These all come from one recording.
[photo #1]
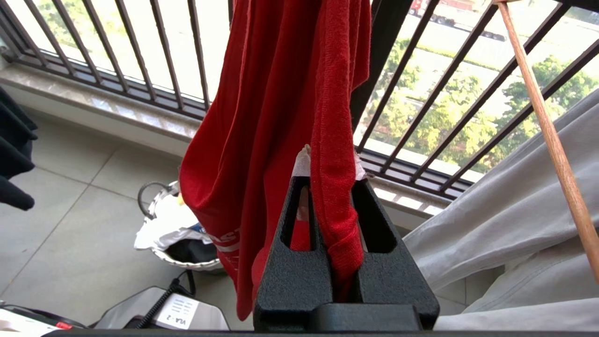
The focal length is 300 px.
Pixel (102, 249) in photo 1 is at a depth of 1.29 m.
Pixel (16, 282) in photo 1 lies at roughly 1.18 m from the camera.
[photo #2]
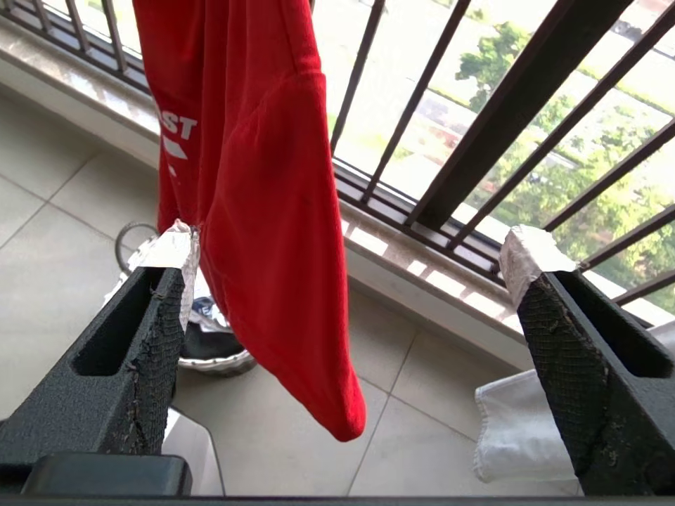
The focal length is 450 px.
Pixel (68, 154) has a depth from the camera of 1.48 m.
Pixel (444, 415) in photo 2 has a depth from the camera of 1.31 m.
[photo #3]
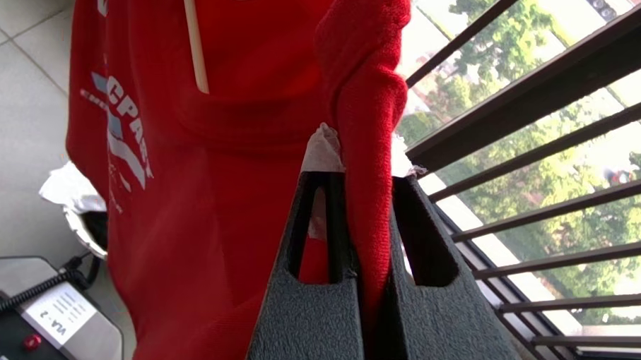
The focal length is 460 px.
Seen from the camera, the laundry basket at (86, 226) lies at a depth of 0.93 m.
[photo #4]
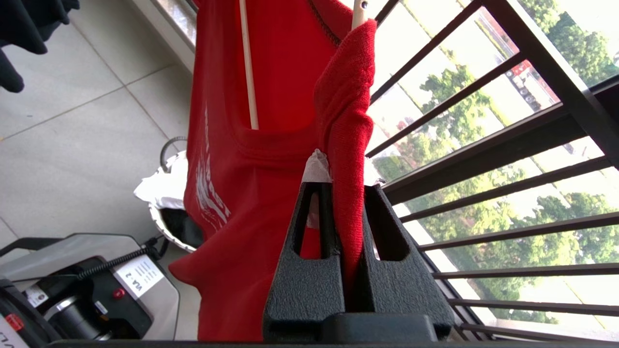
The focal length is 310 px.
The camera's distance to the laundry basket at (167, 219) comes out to 0.95 m.
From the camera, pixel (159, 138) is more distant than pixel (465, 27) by 0.68 m.
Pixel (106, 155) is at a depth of 1.21 m.
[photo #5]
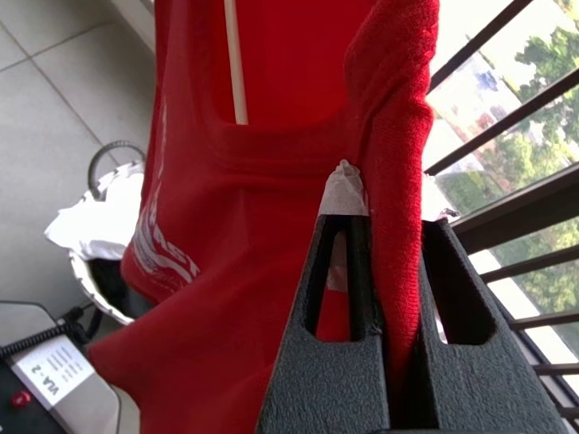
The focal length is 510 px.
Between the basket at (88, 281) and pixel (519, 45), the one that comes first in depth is pixel (519, 45).
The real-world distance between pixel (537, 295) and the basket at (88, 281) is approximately 0.89 m.
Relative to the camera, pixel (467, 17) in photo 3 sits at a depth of 0.78 m.
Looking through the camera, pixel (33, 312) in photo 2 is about 1.21 m away.
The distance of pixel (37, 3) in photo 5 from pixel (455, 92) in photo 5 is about 1.17 m.
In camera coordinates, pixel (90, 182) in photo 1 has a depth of 1.48 m.
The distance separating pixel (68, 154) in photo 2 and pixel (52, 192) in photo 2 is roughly 0.17 m.
